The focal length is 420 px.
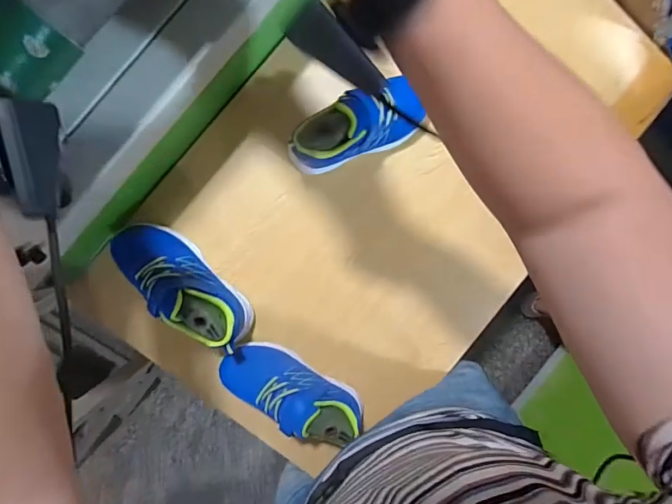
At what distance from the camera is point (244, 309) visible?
21.66 inches

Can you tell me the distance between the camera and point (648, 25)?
22.86 inches

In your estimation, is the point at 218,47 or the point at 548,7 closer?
the point at 218,47

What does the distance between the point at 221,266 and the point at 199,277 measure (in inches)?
2.57

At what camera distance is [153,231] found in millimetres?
534

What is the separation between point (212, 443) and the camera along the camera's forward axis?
1364mm

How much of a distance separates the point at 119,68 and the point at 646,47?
2.323 feet

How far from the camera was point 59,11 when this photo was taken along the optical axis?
31.8 centimetres

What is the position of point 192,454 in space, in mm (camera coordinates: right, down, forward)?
(-445, 632, 1344)

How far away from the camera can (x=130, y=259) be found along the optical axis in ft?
1.716

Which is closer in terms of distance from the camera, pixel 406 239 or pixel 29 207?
pixel 29 207

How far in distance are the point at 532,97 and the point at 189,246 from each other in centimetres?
44.6

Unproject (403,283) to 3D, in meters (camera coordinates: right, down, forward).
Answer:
(0.098, 0.045, 0.596)

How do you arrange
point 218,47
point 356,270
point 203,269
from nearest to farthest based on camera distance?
point 218,47
point 203,269
point 356,270

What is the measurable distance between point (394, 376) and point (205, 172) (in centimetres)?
38.2

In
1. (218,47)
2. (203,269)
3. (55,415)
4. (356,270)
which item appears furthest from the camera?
(356,270)

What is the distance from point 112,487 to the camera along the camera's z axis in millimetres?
1234

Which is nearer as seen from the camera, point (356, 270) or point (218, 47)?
point (218, 47)

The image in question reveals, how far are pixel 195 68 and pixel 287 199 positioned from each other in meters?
0.195

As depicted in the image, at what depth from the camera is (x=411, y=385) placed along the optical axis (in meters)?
0.590

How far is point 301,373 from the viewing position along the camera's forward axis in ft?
1.790

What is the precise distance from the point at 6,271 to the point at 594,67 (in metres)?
0.703

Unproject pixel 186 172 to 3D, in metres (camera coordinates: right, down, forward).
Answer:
(-0.193, -0.103, 0.563)
